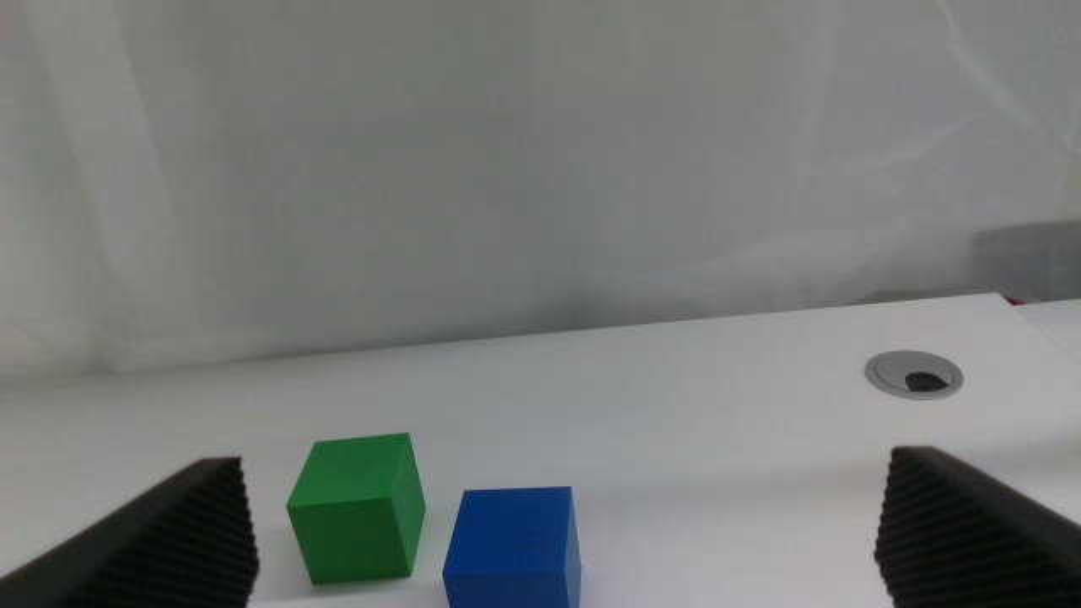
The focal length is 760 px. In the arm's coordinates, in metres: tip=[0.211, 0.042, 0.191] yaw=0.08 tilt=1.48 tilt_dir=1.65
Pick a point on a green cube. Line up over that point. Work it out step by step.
Green cube: at (355, 505)
Going straight down, the gripper lands: below the image
Offset right in the image ≈ -0.102 m
Offset up in the image ≈ 0.187 m
Image right, in the arm's axes = (cos(yaw), sin(yaw)) = (cos(0.08), sin(0.08)) = (0.997, 0.080)
Image up, in the arm's axes = (-sin(yaw), cos(yaw)) = (-0.080, 0.997)
Move = offset right * image right + offset up * image up = -0.102 * (0.997, 0.080) + 0.187 * (-0.080, 0.997) = (-0.117, 0.178) m
New position = tip + move = (0.211, 0.042) + (-0.117, 0.178) = (0.094, 0.220) m
Distance to move = sqrt((-0.117)^2 + 0.178^2) = 0.213 m
Lined up before the move (within 0.02 m)? 0.213 >= 0.02, so no
